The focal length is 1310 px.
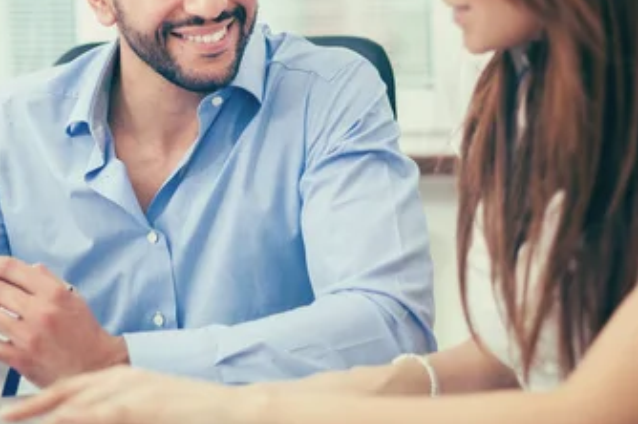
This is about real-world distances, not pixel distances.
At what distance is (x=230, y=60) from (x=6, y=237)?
1.24ft

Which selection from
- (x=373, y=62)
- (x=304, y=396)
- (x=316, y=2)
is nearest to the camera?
(x=304, y=396)

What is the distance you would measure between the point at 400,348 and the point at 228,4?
53cm

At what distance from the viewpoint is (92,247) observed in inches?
64.6

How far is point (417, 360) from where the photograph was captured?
40.7 inches

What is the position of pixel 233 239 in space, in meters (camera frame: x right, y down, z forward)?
(-0.10, 0.03, 1.61)

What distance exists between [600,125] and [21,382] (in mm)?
706

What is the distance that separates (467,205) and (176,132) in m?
0.74

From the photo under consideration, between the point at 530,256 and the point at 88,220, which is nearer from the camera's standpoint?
the point at 530,256

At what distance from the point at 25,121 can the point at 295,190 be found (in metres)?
0.38

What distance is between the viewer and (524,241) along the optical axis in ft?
3.25

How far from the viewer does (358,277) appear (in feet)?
4.76

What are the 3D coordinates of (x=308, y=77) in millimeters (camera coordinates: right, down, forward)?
(-14, -174, 1693)

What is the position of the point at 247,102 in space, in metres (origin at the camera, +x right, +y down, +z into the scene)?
(-0.09, -0.14, 1.69)

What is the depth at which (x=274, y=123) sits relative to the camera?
1660 mm

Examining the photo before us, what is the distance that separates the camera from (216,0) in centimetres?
168

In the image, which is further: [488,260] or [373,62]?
[373,62]

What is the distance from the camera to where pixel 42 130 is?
1.70 metres

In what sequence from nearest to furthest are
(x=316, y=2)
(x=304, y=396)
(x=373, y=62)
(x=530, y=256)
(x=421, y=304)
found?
(x=304, y=396)
(x=530, y=256)
(x=421, y=304)
(x=373, y=62)
(x=316, y=2)

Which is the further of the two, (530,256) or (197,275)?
(197,275)

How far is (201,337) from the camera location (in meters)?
1.37

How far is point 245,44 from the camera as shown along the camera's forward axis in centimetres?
170

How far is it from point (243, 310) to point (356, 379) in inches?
26.1
